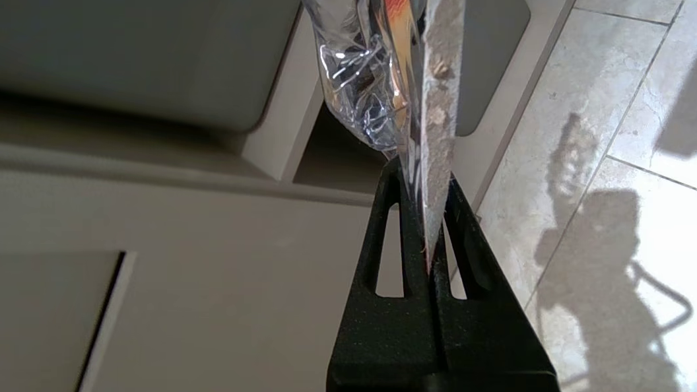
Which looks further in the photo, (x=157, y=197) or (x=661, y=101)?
(x=661, y=101)

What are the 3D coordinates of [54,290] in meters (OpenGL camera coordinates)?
(-0.199, -0.064, -0.305)

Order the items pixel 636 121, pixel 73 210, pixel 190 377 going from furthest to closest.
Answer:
pixel 636 121 > pixel 190 377 > pixel 73 210

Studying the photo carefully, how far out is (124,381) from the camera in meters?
0.359

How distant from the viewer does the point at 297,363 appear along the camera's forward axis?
51.7 centimetres

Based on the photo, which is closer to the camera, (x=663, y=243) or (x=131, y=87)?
(x=131, y=87)

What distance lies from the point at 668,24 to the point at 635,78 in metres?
0.080

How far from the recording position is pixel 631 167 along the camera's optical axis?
57.2 cm

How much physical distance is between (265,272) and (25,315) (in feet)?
0.583

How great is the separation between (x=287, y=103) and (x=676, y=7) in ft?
1.810

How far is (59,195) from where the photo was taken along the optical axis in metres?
0.268

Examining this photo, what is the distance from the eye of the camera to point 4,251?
10.35 inches

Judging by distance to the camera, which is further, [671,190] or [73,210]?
[671,190]

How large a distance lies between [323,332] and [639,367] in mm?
423

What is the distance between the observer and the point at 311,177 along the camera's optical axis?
46.1 centimetres

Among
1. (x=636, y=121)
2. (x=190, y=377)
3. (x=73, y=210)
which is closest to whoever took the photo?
(x=73, y=210)

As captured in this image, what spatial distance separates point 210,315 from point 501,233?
18.66 inches

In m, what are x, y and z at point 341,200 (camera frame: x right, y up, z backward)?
(-0.007, -0.004, -0.458)

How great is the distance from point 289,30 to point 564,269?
50.8 cm

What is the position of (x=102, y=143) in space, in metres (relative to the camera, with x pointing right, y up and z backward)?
(-0.176, 0.038, -0.320)

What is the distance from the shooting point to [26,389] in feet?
1.069

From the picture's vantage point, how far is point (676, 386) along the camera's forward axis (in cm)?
52.2

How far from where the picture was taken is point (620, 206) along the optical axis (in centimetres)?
57.8
